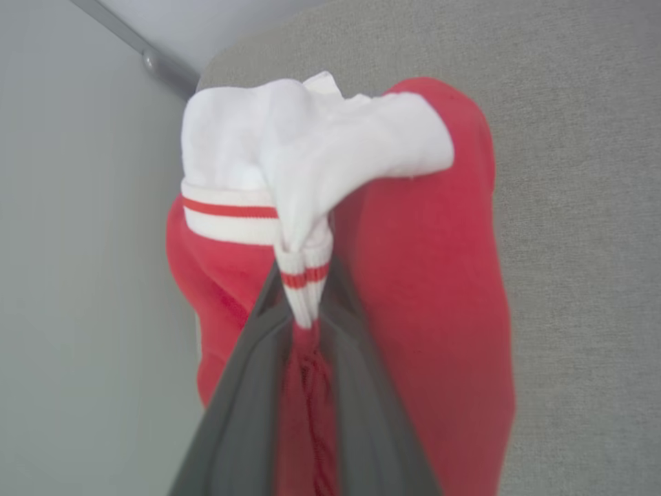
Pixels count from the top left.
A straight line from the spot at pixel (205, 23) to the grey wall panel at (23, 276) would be 16.8 in long.
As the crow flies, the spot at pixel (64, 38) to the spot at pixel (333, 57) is 13.5 in.
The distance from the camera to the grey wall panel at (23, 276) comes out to 12.9 in.
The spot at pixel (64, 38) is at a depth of 15.0 in.
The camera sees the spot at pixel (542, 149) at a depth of 10.0 in.
